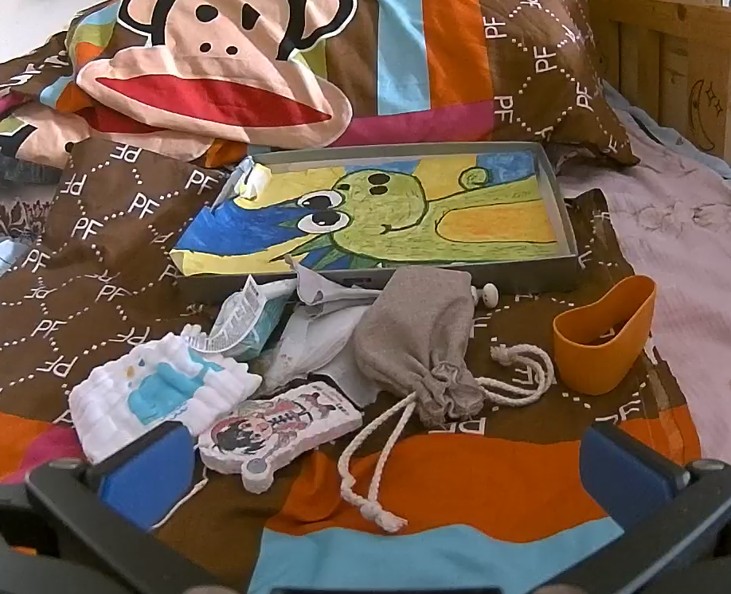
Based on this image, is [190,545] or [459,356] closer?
[190,545]

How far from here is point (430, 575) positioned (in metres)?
0.252

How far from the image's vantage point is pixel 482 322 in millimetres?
435

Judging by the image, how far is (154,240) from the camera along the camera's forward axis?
0.621 m

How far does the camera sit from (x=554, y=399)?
1.150ft

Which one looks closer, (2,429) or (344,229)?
(2,429)

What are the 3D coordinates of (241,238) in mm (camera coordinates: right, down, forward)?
(-127, -60, 608)

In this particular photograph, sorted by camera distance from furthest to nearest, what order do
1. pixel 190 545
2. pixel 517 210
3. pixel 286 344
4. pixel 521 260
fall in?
1. pixel 517 210
2. pixel 521 260
3. pixel 286 344
4. pixel 190 545

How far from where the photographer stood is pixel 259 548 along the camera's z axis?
0.279m

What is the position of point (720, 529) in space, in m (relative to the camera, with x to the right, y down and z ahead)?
(0.048, 0.032, 0.066)

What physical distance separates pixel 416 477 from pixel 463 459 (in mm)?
28

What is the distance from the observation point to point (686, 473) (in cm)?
8.0

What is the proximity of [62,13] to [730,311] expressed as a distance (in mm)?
1886

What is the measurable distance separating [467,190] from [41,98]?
1.814 ft

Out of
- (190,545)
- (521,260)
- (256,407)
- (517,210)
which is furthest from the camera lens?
(517,210)

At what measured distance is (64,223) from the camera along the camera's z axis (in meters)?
0.622

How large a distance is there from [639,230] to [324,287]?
0.297 meters

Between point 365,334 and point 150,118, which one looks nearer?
point 365,334

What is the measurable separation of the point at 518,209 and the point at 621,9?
1.953 feet

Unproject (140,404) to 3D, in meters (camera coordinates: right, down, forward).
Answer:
(-0.141, 0.066, 0.353)

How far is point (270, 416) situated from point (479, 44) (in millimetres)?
505

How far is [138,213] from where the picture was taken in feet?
2.130

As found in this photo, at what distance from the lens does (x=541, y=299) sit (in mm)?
452
